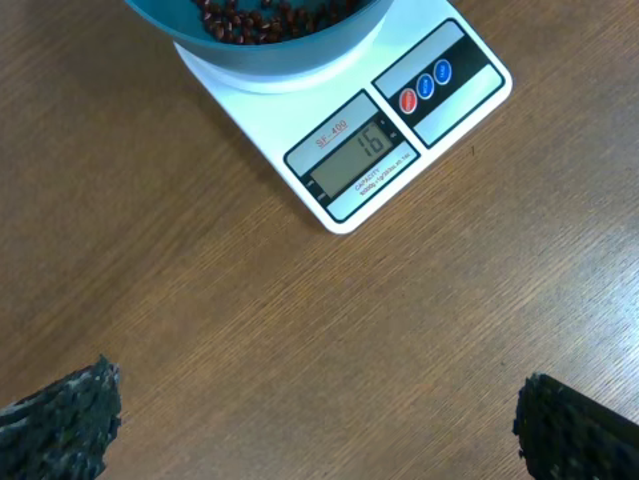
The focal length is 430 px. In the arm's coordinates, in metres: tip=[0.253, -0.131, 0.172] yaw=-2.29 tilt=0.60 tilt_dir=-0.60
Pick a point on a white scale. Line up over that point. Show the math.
White scale: pixel (349, 124)
Where the gripper would land: (345, 335)
Gap right in the image ≈ 0.002 m
Gap up in the image ≈ 0.130 m
Image right, in the arm's axes = (cos(yaw), sin(yaw)) = (cos(-2.29), sin(-2.29)) = (-0.659, -0.752)
Image up, in the arm's axes = (-sin(yaw), cos(yaw)) = (0.752, -0.659)
Move = gap right * image right + gap up * image up = 0.002 * (-0.659, -0.752) + 0.130 * (0.752, -0.659) = (0.096, -0.087) m
Target = tip + move = (0.253, -0.131) + (0.096, -0.087) = (0.349, -0.218) m
Distance to move = sqrt(0.096^2 + (-0.087)^2) = 0.130 m
Lined up to begin with (within 0.02 m)? 0.130 >= 0.02, so no
